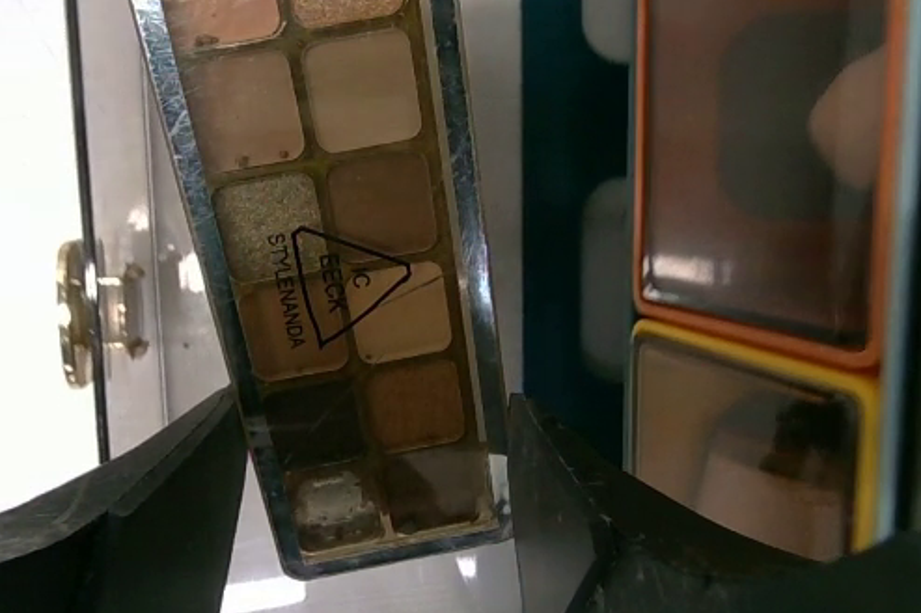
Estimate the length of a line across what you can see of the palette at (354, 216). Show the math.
Real size ≈ 5.1 cm
Opposite edges: (195, 242), (477, 196)
Apparent size = sqrt((477 - 195)^2 + (242 - 196)^2) = 286 px
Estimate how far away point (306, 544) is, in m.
0.15
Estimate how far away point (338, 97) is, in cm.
12.3
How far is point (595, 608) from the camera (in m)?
0.08
